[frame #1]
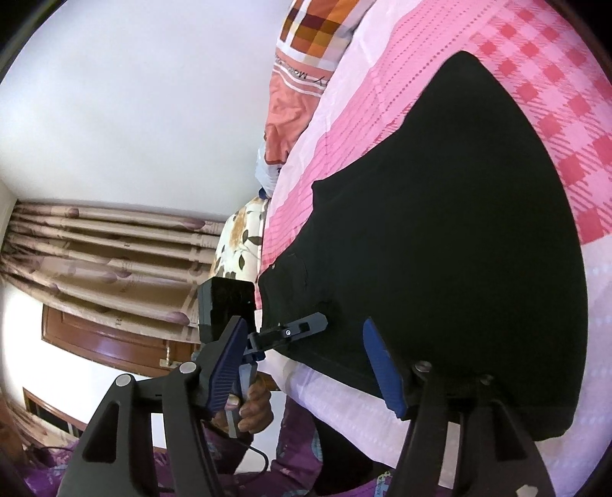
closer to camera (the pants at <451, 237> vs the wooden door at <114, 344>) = pants
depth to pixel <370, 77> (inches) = 9
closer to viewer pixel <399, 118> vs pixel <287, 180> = pixel <399, 118>
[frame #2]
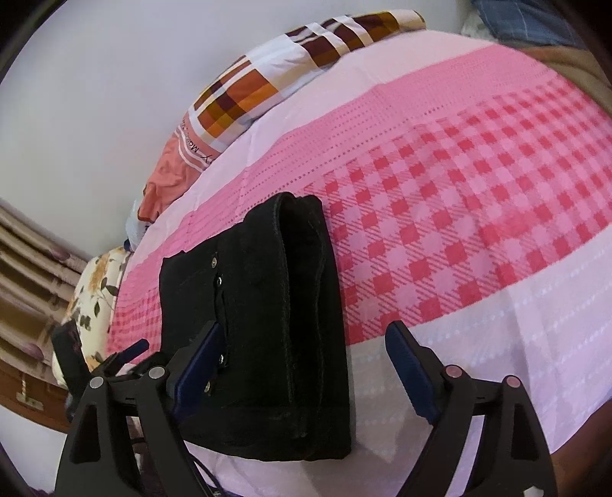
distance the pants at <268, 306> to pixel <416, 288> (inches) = 4
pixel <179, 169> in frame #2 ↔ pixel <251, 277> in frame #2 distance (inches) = 20
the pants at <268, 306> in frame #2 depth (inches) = 5
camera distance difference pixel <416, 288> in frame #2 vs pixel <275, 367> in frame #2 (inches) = 1
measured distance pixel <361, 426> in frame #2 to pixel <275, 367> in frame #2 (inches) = 3
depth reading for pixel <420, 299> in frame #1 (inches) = 5
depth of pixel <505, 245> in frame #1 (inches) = 3
